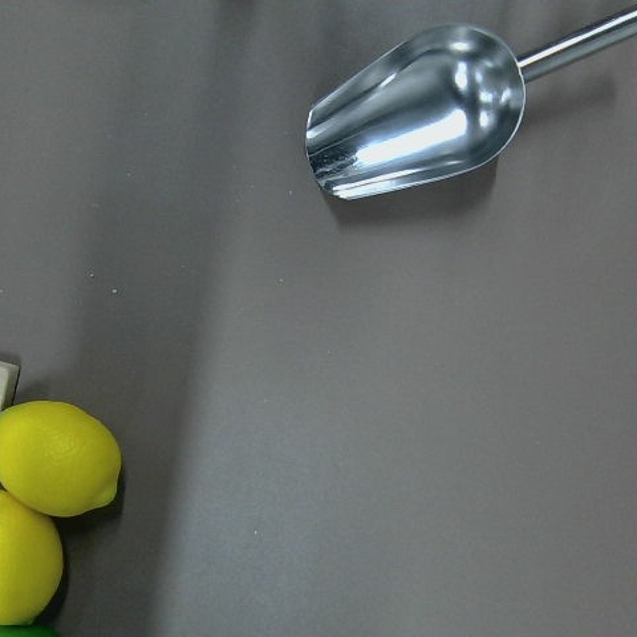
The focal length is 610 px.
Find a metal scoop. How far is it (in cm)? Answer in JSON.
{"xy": [433, 109], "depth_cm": 42.1}
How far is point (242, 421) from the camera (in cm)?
43.9
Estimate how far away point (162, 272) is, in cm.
43.8
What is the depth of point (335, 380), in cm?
44.1
